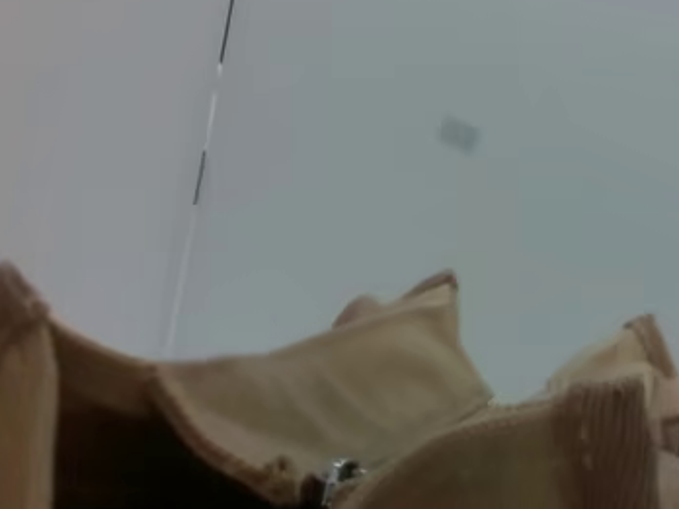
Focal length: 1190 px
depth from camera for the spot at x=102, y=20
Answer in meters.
0.760m

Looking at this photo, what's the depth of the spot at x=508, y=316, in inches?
33.3in

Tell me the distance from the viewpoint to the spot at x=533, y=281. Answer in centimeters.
84.0cm

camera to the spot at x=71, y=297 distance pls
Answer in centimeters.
79.2cm

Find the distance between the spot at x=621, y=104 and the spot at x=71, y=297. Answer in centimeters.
39.8cm

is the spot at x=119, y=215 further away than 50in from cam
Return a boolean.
false

